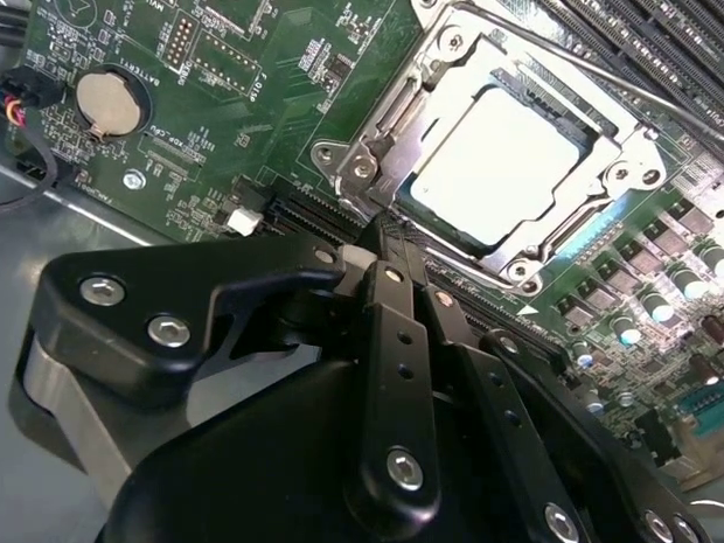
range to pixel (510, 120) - 13.9 centimetres.
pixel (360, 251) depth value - 13.2 centimetres.
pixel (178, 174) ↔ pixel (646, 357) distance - 20.5 centimetres.
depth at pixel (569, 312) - 18.0 centimetres.
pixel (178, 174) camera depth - 16.2 centimetres.
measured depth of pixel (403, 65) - 13.6 centimetres.
